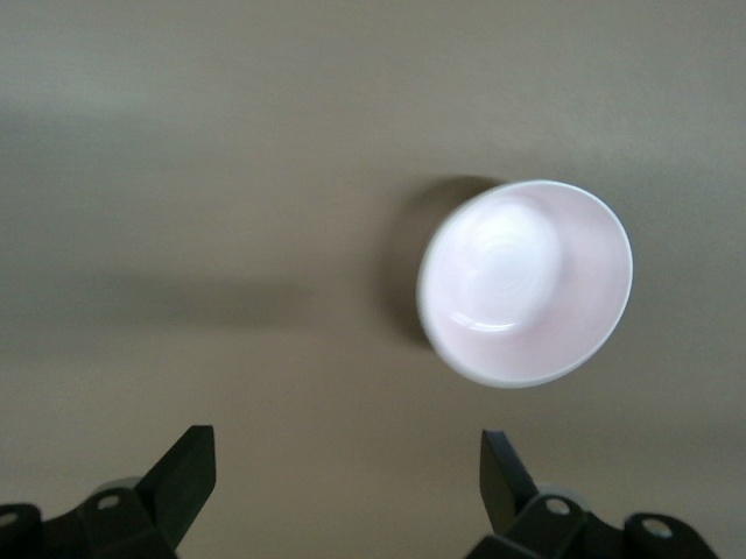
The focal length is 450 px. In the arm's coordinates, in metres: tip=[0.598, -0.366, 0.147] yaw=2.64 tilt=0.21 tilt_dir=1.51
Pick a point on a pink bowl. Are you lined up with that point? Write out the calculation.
Pink bowl: at (525, 280)
Spot straight below the gripper: (341, 322)
Offset right in the picture ≈ 0.115 m
Offset up in the picture ≈ 0.029 m
Picture right, in the arm's axes = (cos(yaw), sin(yaw)) = (cos(2.64), sin(2.64)) = (-0.877, 0.481)
Picture up, in the arm's axes = (-sin(yaw), cos(yaw)) = (-0.481, -0.877)
Move = offset right × picture right + offset up × picture up = 0.115 × (-0.877, 0.481) + 0.029 × (-0.481, -0.877) = (-0.115, 0.030) m
New position = tip + move = (0.598, -0.366) + (-0.115, 0.030) = (0.483, -0.336) m
Length of the move = √((-0.115)² + 0.030²) = 0.119 m
Lined up (within 0.02 m)? 0.119 ≥ 0.02, so no
